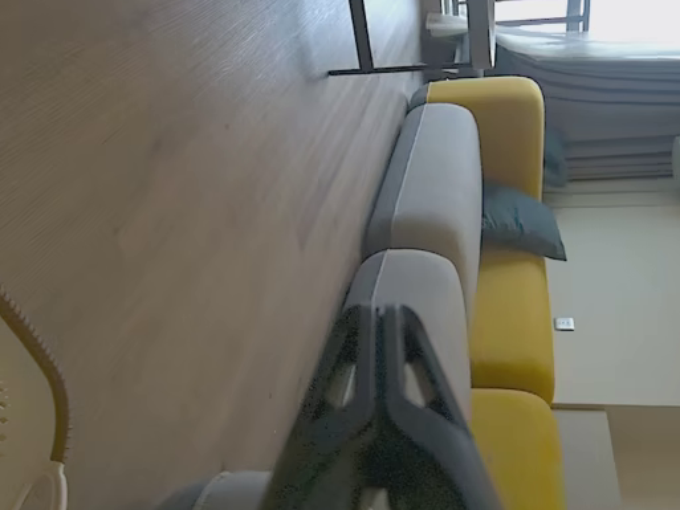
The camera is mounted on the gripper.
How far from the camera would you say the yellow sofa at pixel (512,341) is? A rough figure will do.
245 centimetres
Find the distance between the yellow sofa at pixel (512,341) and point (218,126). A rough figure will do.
167 centimetres
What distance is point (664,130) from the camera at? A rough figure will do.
383 centimetres
